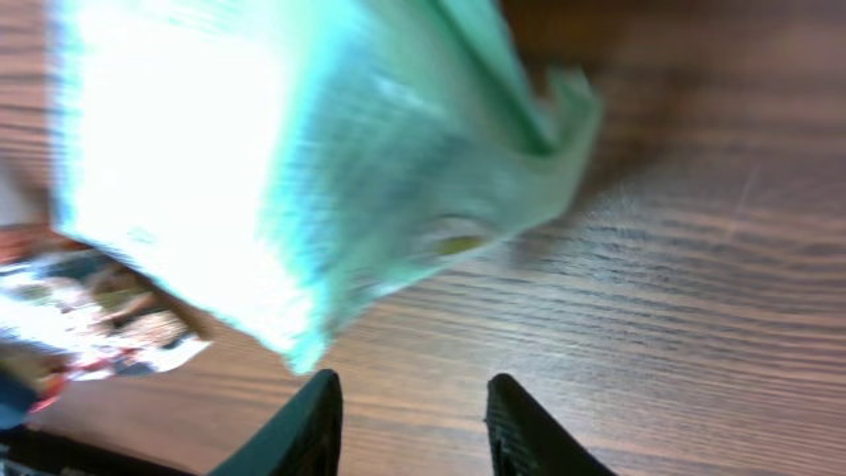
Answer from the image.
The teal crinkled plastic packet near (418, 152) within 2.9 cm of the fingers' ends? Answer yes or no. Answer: no
